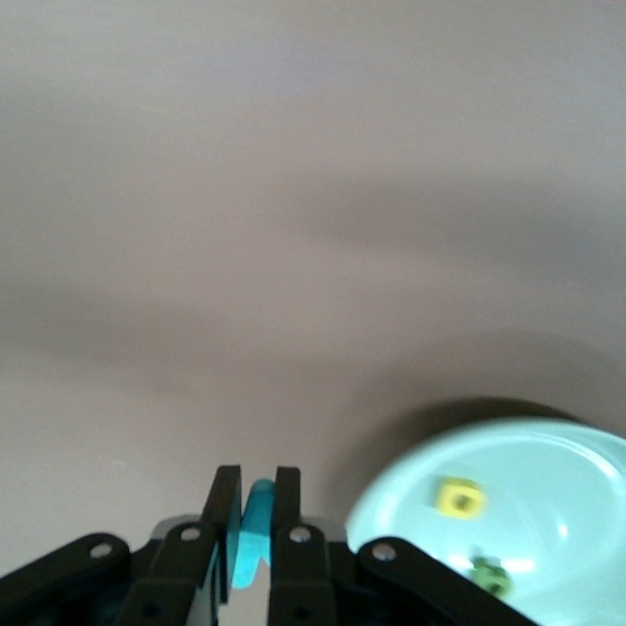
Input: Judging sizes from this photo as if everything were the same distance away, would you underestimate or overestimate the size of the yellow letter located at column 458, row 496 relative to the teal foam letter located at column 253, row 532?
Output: Underestimate
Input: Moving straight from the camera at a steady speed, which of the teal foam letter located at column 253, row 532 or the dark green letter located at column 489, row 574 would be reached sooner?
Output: The teal foam letter
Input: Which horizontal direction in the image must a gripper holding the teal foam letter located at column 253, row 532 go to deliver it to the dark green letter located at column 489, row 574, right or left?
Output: Right
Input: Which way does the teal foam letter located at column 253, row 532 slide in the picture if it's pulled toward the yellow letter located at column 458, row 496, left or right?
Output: Right
